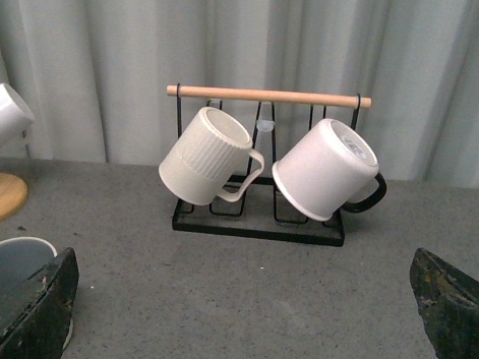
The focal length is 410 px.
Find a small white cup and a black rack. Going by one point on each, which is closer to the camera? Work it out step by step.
Small white cup: pixel (215, 144), depth: about 45.5 cm
Black rack: pixel (261, 216), depth: about 56.7 cm
Comparison: 45.5 < 56.7
Closer: small white cup
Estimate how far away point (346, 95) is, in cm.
60.3
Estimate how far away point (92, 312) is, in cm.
42.9
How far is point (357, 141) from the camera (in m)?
0.467
